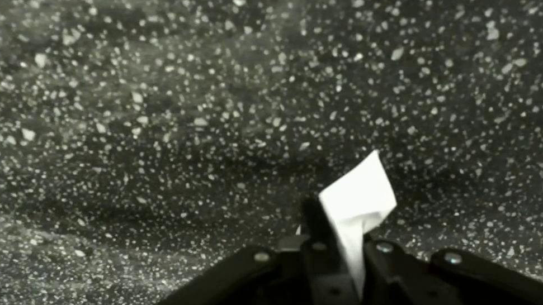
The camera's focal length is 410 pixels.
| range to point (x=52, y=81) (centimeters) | 14.7 |
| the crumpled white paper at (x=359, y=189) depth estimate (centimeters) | 14.4 |
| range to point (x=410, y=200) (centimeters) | 16.5 |
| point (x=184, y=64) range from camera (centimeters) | 13.8 |
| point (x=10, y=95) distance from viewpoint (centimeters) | 15.2 |
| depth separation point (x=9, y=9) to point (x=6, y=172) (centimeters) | 4.6 |
